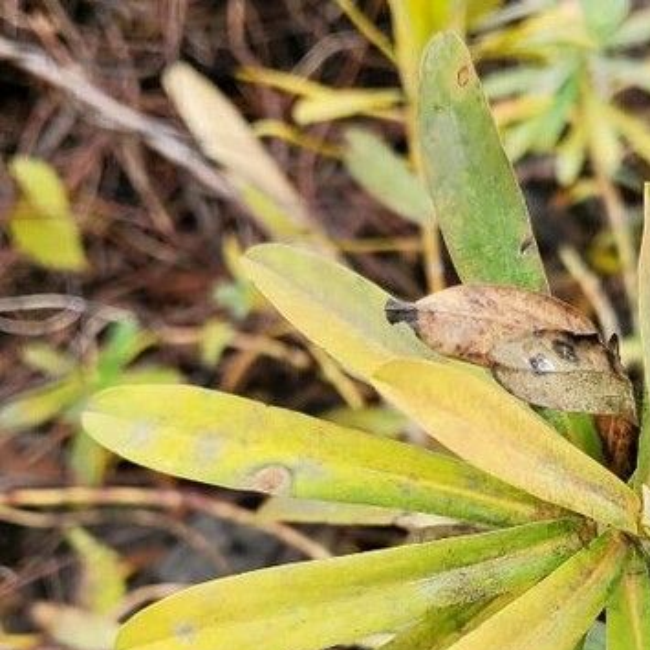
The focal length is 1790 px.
Operator: Tell me the distance between the camera and the withered leaf at x=524, y=345.
Robot: about 255 millimeters
Operator: camera to the euphorbia plant at x=561, y=541 distance pls
Robot: about 277 millimeters
Operator: how far away is the narrow lanceolate leaf at x=335, y=597 from the camera in this shot
Robot: about 266 millimeters
Operator: From this vantage point, how far off is the point at x=200, y=447?
Robot: about 260 millimeters
Operator: what's the real distance the withered leaf at x=524, y=345 to the euphorbia plant at x=561, y=541
Robot: about 36 millimeters
Operator: I'd like the distance from the camera to the point at x=520, y=434.
Robot: about 252 millimeters
